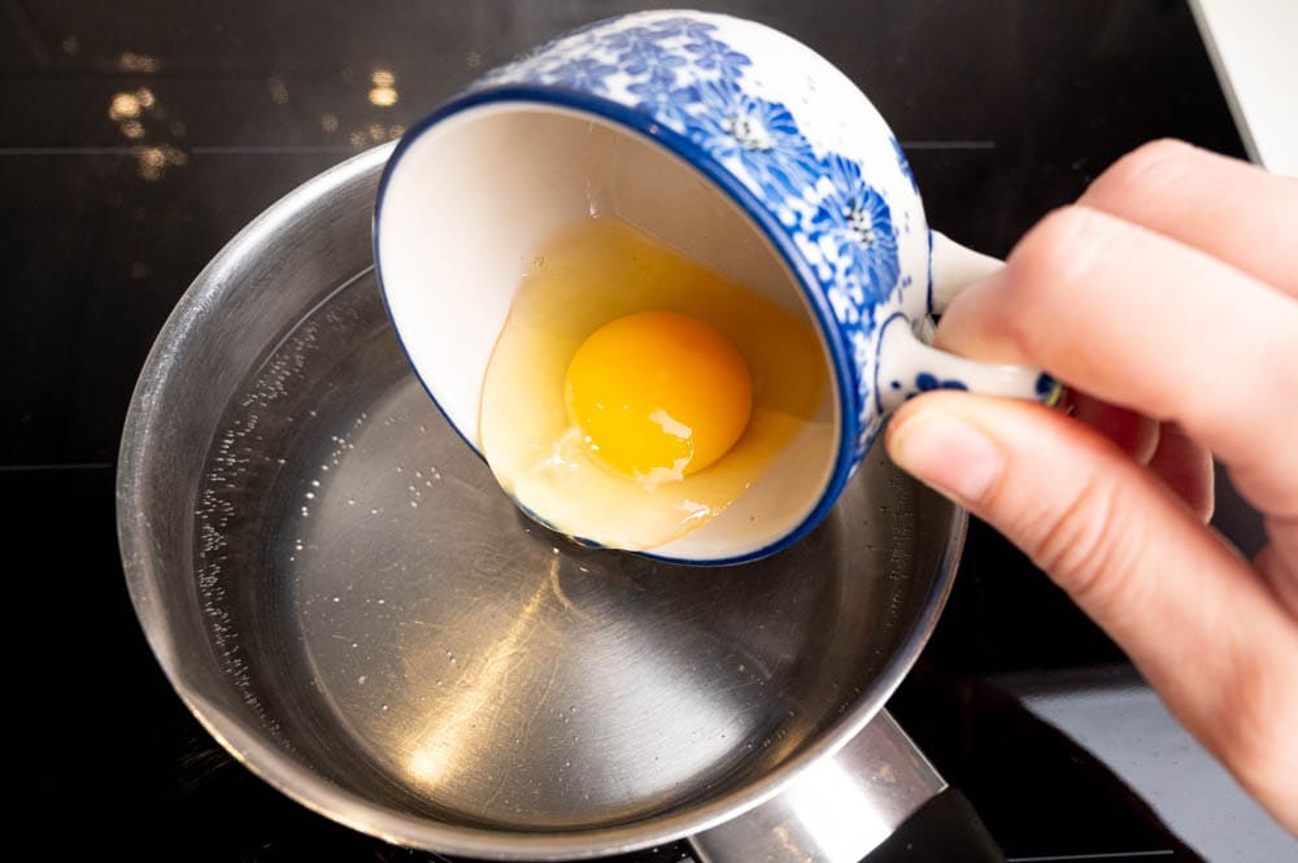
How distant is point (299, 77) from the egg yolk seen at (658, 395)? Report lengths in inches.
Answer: 5.8 in.
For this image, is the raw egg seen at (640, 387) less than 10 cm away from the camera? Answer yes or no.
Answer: No.
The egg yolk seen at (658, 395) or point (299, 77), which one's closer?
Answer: The egg yolk seen at (658, 395).
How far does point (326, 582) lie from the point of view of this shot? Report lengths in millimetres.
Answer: 278 mm.
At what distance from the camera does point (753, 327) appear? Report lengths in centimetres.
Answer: 26.4 cm.
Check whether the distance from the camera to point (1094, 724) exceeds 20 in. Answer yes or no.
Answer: No.
